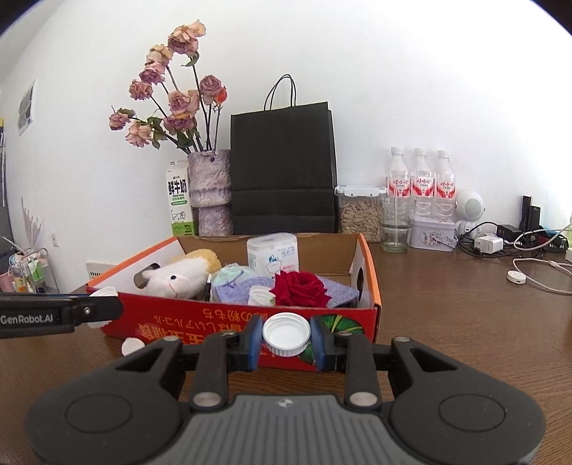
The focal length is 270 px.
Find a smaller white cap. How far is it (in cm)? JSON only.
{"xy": [286, 336], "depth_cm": 12.4}
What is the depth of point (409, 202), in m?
0.506
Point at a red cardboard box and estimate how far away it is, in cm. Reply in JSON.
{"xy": [232, 321], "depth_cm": 21.7}
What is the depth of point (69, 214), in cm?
104.1
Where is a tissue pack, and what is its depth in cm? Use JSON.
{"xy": [273, 252], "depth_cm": 33.1}
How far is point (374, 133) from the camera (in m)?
0.597
